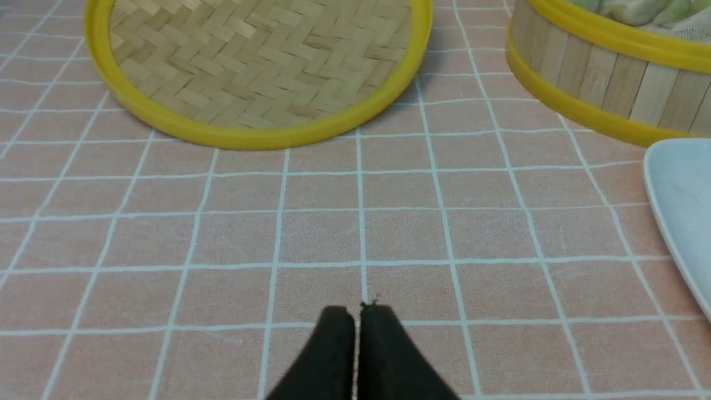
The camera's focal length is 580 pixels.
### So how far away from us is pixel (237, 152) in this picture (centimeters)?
38.3 cm.

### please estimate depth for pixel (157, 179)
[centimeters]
36.1 cm.

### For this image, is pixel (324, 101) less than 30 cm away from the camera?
No.

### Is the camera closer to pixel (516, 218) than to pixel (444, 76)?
Yes.

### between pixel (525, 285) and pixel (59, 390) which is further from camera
Pixel (525, 285).

